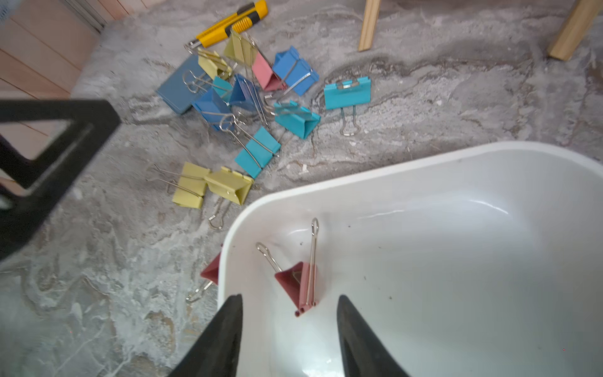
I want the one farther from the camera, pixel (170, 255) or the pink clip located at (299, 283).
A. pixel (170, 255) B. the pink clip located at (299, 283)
A. pixel (170, 255)
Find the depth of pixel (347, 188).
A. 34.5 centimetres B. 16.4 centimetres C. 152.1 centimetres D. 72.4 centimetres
B. 16.4 centimetres
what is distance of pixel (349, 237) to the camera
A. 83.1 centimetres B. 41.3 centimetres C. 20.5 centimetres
C. 20.5 centimetres
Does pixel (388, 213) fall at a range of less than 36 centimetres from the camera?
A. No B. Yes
B. Yes
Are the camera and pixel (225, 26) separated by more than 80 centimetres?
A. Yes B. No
B. No
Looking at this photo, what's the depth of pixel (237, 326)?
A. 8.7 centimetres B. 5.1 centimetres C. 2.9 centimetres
A. 8.7 centimetres
